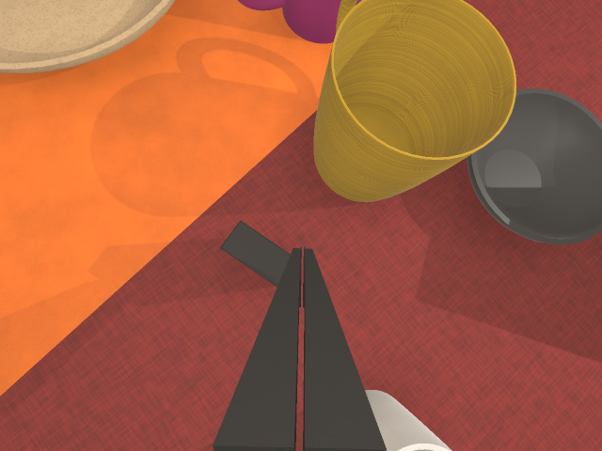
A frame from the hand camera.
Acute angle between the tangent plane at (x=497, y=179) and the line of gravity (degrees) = 90
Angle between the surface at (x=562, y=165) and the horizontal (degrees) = 38
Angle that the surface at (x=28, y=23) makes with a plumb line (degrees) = 90
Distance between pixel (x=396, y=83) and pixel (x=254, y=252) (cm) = 16.6
